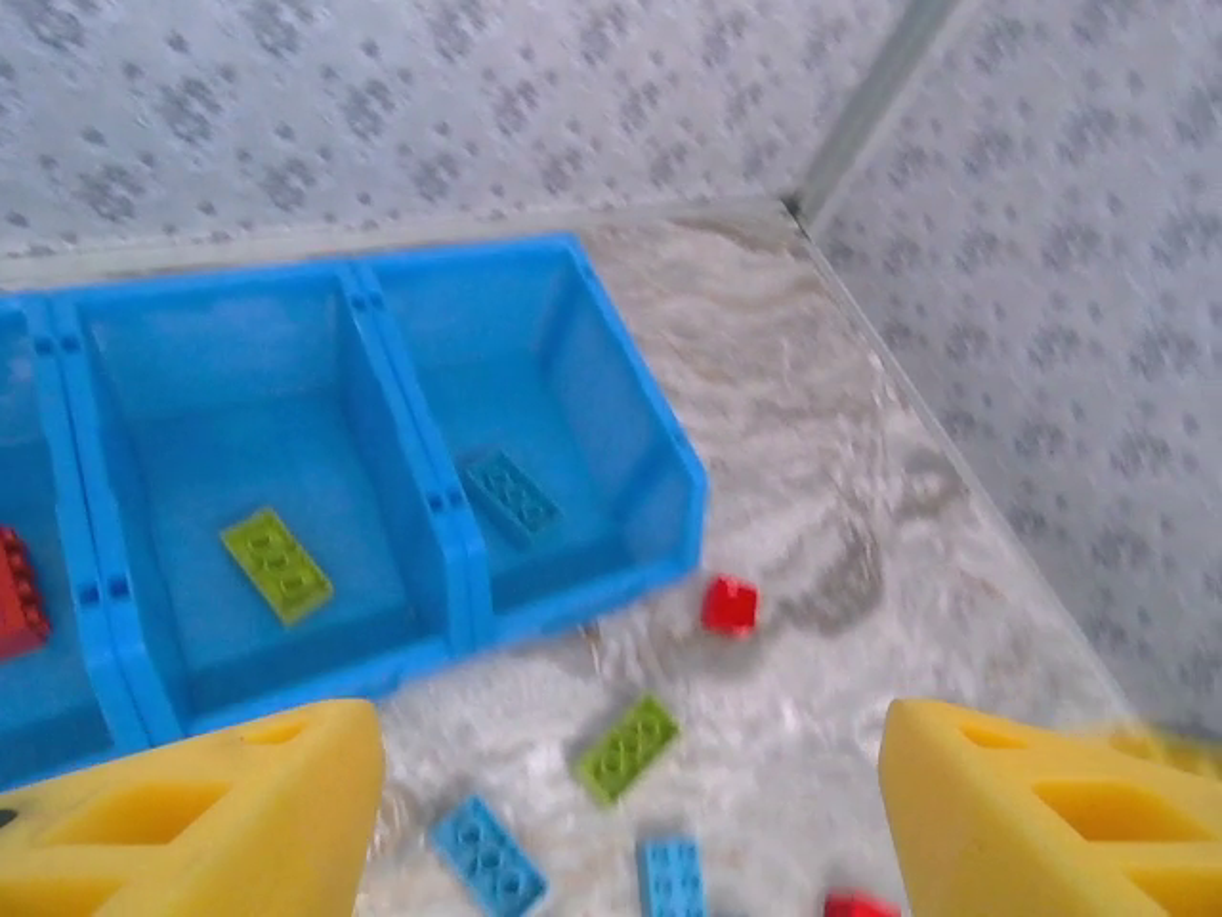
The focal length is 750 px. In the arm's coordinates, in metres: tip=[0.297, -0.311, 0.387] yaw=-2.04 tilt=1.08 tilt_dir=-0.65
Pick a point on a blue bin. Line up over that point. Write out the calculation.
Blue bin: pixel (573, 554)
Spot straight below the gripper: (403, 912)
Error right in the image: about 0.079 m
Error up in the image: about 0.213 m
Image right, in the arm's axes = (cos(yaw), sin(yaw)) = (cos(-2.04), sin(-2.04)) = (-0.452, -0.892)
Image up, in the arm's axes = (-sin(yaw), cos(yaw)) = (0.892, -0.452)
Move = error right * image right + error up * image up = 0.079 * (-0.452, -0.892) + 0.213 * (0.892, -0.452) = (0.154, -0.167) m
New position = tip + move = (0.297, -0.311) + (0.154, -0.167) = (0.451, -0.478) m
Distance to move = sqrt(0.154^2 + (-0.167)^2) = 0.227 m
Lined up to begin with (within 0.02 m)? 0.227 >= 0.02, so no
